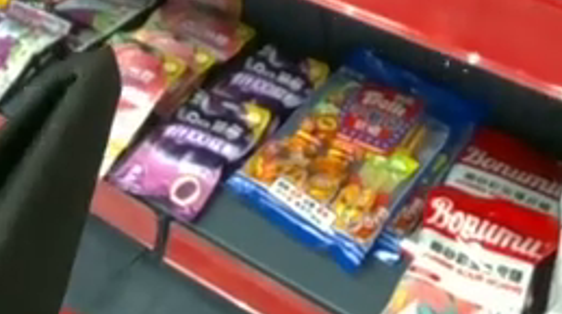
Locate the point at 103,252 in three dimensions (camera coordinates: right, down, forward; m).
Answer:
(-0.289, 0.155, 1.222)

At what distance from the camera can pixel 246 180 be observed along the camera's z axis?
73.5cm

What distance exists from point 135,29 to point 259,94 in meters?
0.244

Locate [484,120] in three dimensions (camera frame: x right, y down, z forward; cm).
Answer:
(23.2, -4.1, 79.5)

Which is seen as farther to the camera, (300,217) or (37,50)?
(37,50)

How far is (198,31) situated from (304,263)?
1.192 feet

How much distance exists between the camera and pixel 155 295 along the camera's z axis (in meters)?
1.165

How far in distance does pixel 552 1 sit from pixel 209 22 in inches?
26.93

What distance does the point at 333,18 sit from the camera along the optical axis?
0.851 metres

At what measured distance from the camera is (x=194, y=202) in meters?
0.747

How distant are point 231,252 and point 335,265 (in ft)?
0.343

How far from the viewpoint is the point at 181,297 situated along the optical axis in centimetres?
115.9

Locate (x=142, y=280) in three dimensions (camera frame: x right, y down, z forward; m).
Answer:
(-0.217, 0.196, 1.183)

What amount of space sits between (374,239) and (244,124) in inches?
8.36

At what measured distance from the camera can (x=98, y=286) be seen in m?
1.189

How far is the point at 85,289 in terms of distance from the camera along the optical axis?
1.182 m

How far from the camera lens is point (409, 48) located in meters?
0.811

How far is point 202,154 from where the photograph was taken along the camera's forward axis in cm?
78.0

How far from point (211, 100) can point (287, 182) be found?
173 mm
